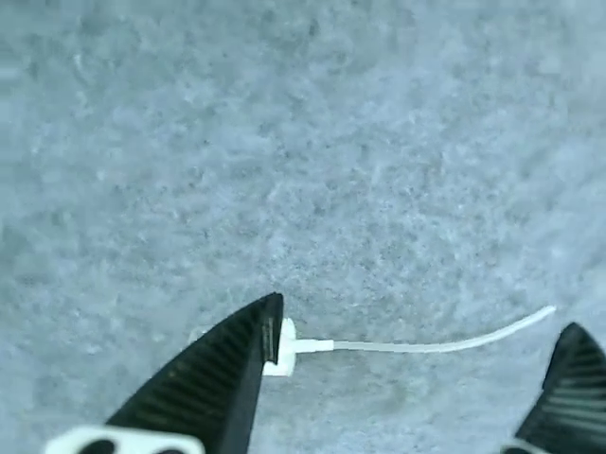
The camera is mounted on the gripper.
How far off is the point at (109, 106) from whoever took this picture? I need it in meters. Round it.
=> 0.14 m or so.
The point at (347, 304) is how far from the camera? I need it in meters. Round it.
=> 0.17 m or so.
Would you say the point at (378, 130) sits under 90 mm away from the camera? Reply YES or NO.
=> NO
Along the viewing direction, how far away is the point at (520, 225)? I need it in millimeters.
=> 152 mm or so.
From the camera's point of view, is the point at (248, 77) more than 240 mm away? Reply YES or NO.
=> NO
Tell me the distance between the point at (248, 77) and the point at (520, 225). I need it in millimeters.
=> roughly 106 mm
